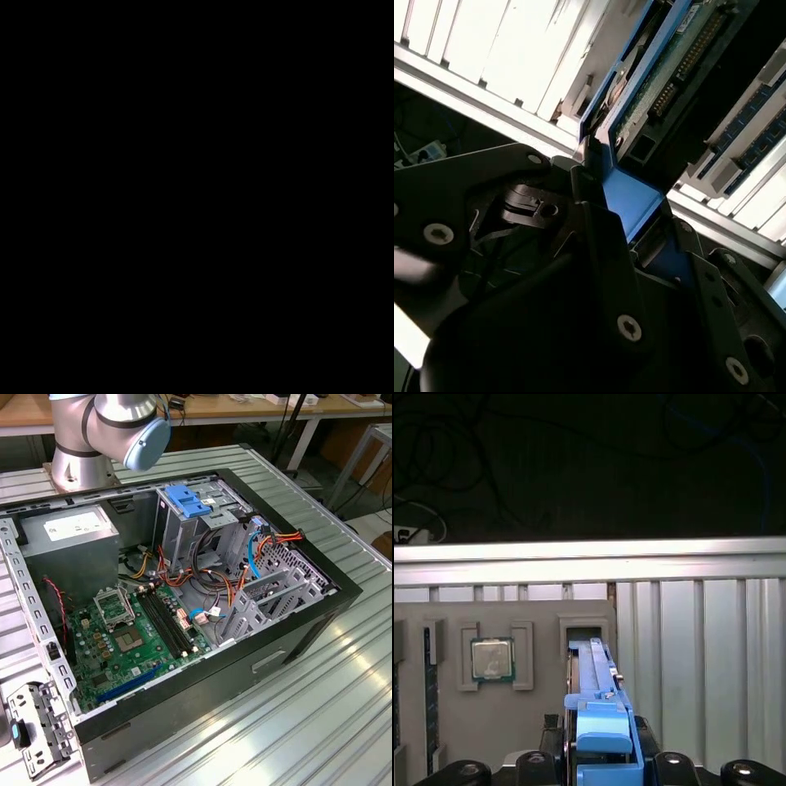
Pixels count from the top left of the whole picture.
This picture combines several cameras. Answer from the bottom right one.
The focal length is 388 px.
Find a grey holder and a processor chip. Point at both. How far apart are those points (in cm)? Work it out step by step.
Grey holder: pixel (494, 723), depth ≈ 34.2 cm
Processor chip: pixel (492, 660), depth ≈ 32.8 cm
Gap in the image plane ≈ 5.9 cm
Depth gap = 34.2 - 32.8 = 1.4 cm
Distance = √(gap in the image plane² + depth gap²) = √(5.9² + 1.4²) = 6.1 cm
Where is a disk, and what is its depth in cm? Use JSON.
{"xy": [597, 669], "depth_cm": 18.8}
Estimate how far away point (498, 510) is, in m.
1.160
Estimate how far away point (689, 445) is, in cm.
117.2
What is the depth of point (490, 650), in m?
0.328
